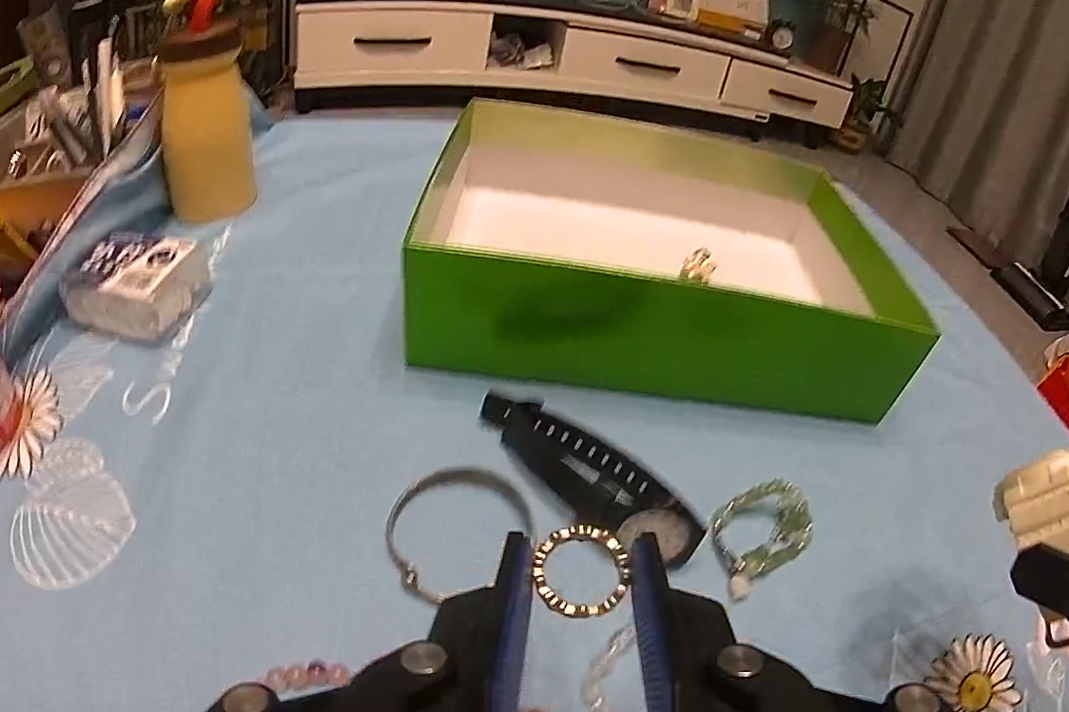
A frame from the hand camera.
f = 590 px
### Between the black watch and the TV cabinet, which is nearer the lens? Tell me briefly.
The black watch is the nearer one.

### hey which is further back, the yellow bottle or the small tissue pack
Tell me briefly.
The yellow bottle sits farther back.

### Do you know how wide the black watch is (meters)? Tell me briefly.
I'd put it at 0.034 m.

### Straight-line distance, the TV cabinet at pixel x=570, y=54 to the small tissue pack at pixel x=137, y=278 (meters)? Tell me briefly.
My estimate is 1.755 m.

